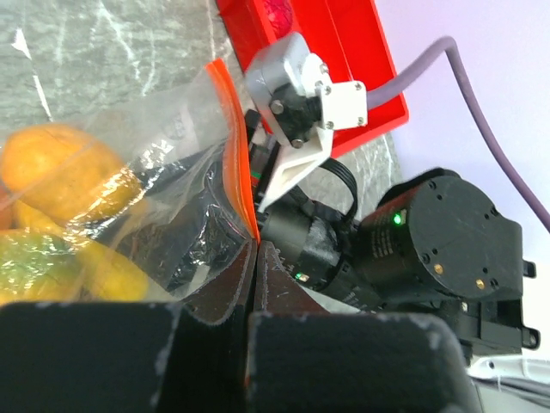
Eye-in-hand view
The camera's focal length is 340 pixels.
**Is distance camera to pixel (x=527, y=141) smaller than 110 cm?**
yep

